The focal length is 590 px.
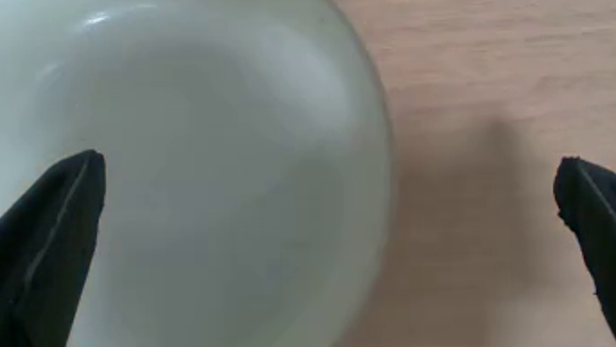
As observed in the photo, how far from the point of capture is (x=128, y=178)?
0.181 metres

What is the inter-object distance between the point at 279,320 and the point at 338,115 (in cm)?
6.0

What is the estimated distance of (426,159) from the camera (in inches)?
6.60

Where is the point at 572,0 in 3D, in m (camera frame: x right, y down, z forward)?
(0.078, -0.051, 0.177)

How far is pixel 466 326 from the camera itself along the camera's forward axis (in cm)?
15.1

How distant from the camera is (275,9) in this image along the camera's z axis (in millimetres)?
177

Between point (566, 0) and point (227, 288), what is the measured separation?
0.130m

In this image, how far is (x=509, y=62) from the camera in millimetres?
173

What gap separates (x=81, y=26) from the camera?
0.603 ft

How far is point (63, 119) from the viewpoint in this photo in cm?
18.8

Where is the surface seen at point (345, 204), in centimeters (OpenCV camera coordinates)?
(1.0, 0.9, 16.6)

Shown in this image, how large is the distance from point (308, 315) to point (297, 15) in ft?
0.282

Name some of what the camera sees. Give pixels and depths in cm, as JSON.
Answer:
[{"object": "dish", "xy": [142, 187], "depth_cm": 17.9}]

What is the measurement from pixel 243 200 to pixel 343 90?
4.3cm

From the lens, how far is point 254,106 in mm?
182
